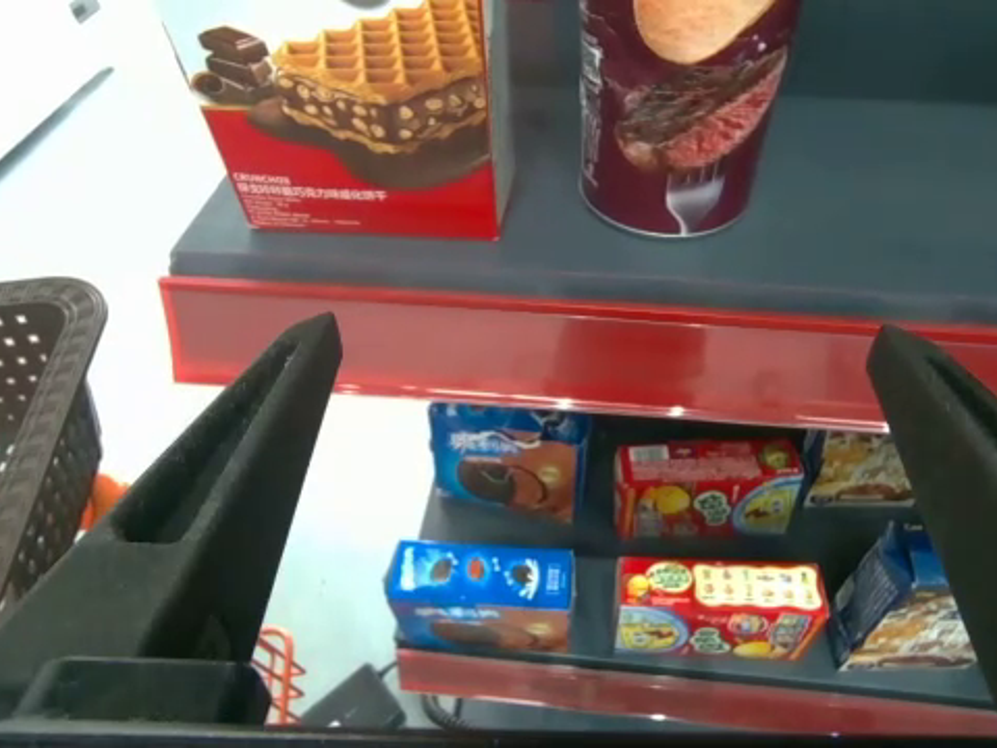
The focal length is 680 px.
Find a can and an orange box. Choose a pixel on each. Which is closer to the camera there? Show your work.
Can: pixel (682, 55), depth ≈ 19.5 cm
Orange box: pixel (738, 609), depth ≈ 46.8 cm
Comparison: 19.5 < 46.8
Answer: can
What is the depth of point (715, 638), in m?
0.494
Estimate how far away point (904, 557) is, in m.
0.424
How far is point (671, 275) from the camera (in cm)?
23.1
